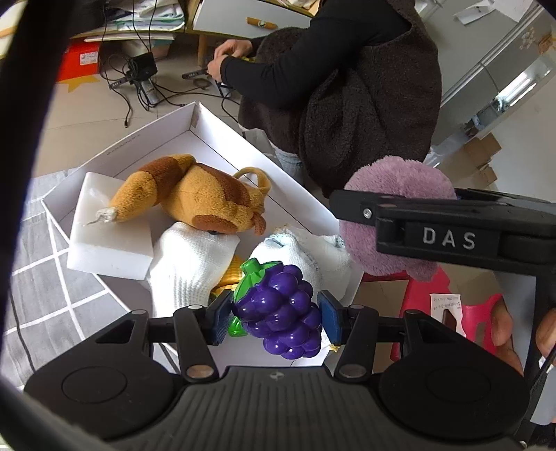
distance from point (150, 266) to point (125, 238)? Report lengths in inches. Best guess: 1.5in.
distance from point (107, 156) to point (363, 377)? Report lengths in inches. Best guess: 12.7in.
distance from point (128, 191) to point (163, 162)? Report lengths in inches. Best guess: 1.7in.
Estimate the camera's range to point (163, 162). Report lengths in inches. 8.5in from the camera.
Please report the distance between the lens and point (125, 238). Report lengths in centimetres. Around 19.8cm.
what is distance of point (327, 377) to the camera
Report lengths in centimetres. 5.7cm, roughly.
